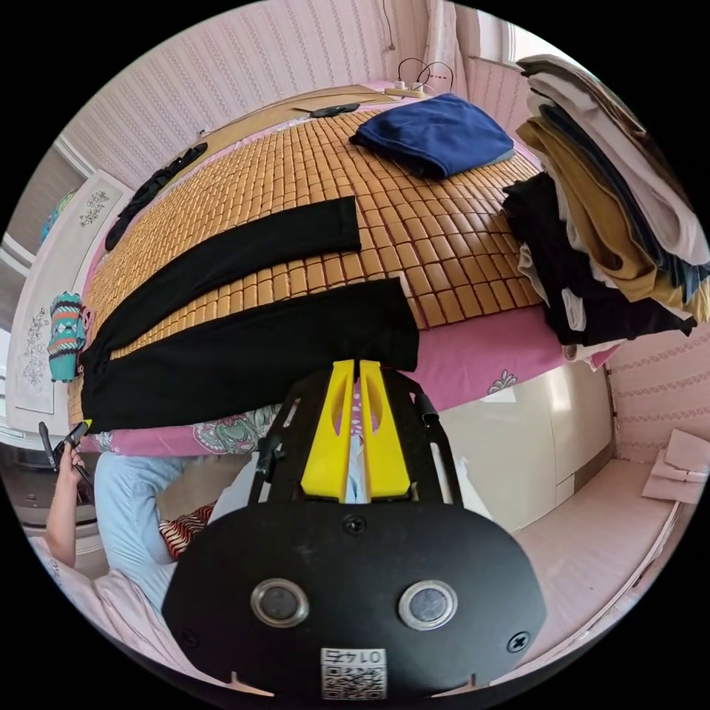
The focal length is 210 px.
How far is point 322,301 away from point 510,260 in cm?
23.9

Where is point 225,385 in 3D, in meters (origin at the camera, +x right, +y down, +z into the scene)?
(-0.153, 0.027, 0.214)

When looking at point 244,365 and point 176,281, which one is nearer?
point 244,365

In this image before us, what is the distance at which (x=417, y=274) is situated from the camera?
21.2cm

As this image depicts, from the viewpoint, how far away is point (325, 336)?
8.15 inches

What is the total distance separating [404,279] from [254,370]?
0.192 meters

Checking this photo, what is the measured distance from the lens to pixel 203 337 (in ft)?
0.747

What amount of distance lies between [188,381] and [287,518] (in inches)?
10.75

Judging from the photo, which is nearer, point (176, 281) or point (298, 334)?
point (298, 334)

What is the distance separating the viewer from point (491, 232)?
211 millimetres

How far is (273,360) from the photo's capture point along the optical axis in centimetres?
20.7

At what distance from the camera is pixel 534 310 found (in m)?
0.186

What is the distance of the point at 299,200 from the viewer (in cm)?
26.3

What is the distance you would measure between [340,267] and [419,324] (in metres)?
0.112

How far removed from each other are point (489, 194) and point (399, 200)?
0.160m

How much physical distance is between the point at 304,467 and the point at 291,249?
25.7 centimetres

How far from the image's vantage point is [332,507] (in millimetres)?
48

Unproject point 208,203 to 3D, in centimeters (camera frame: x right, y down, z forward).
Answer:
(-33.9, -36.6, 31.9)

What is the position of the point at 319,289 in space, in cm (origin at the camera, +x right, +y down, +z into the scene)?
(-4.2, -8.2, 22.4)

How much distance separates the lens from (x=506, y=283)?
19.4cm
